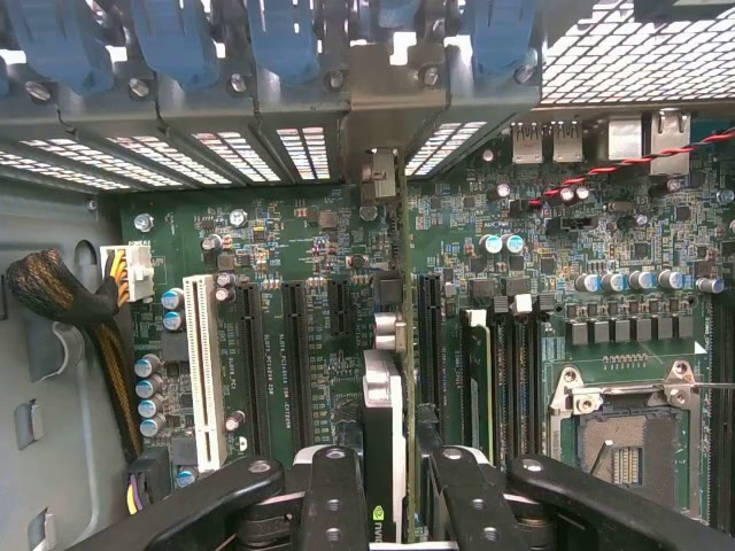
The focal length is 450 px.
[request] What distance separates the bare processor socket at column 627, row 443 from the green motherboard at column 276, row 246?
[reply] Around 194 mm, point to point.
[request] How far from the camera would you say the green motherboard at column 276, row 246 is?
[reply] Close to 205 mm.
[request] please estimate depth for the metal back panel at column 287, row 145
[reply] Around 126 mm.
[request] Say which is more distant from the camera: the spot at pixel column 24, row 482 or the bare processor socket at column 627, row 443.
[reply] Looks like the bare processor socket at column 627, row 443.
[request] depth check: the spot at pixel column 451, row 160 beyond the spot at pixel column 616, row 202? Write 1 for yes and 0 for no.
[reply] 0
